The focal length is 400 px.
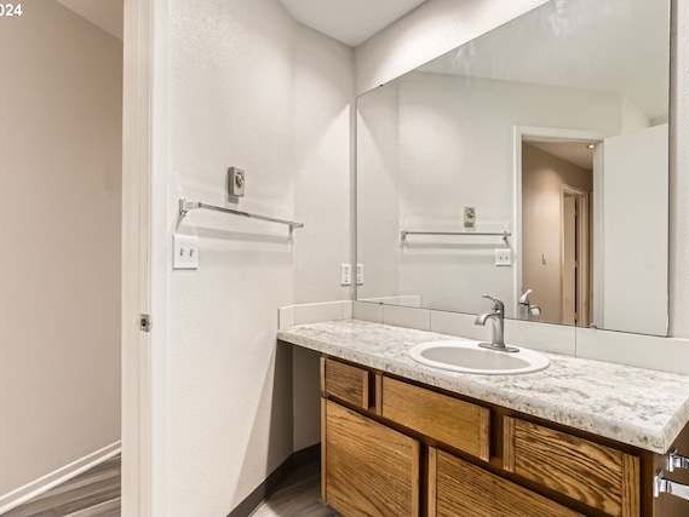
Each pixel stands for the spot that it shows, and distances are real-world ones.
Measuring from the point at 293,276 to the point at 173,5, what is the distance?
1225mm

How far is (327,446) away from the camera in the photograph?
1.69 m

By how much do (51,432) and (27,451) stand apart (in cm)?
12

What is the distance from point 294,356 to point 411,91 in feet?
4.93

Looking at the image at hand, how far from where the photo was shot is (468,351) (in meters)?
1.56

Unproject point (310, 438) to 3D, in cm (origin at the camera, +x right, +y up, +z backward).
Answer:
(-18, -99, -219)

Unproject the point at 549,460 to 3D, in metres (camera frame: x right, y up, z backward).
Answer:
(0.51, -0.50, -0.98)

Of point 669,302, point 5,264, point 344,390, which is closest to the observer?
point 669,302

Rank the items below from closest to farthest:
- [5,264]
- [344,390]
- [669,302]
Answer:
[669,302] → [344,390] → [5,264]

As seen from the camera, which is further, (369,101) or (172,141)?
(369,101)

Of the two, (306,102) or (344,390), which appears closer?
(344,390)

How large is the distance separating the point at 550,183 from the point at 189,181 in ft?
4.49

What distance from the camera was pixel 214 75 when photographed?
5.15ft

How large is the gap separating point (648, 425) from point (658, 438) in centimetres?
4

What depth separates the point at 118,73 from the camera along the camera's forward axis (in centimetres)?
240

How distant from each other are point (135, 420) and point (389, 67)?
199 cm

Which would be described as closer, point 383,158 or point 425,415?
point 425,415

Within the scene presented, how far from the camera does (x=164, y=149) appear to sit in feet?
4.39

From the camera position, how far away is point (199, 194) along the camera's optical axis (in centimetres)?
149

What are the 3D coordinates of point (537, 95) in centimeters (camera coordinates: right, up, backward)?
(77, 65, -157)

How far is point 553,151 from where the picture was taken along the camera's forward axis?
1.52m

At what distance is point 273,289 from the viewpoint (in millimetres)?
1909

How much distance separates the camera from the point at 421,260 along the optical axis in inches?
79.6
